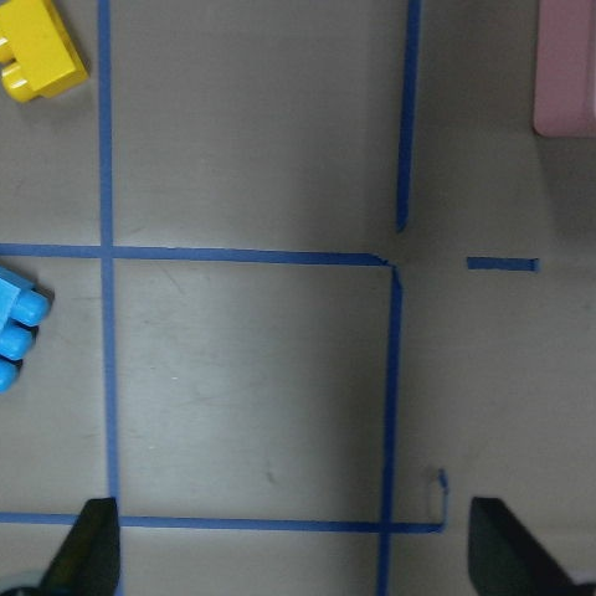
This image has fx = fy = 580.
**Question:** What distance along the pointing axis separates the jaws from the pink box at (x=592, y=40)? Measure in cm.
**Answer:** About 23.3 cm.

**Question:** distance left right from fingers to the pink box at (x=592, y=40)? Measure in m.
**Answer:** Close to 0.204 m right.

